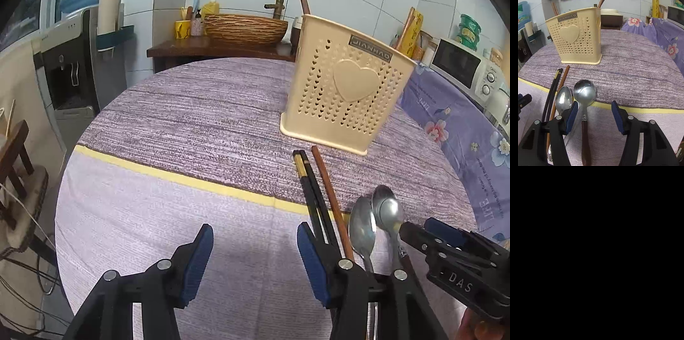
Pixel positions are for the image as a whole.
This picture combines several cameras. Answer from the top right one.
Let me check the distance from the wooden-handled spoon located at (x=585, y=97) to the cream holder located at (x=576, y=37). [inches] It comes to 5.5 inches.
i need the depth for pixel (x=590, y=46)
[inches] 7.0 inches.
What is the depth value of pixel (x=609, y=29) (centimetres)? Looks like 59.0 centimetres.
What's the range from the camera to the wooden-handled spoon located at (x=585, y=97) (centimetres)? The wooden-handled spoon located at (x=585, y=97) sits about 14.3 centimetres away.
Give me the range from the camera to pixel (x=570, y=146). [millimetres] I'd say 93 millimetres.
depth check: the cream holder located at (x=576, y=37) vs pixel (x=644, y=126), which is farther That's the cream holder located at (x=576, y=37).
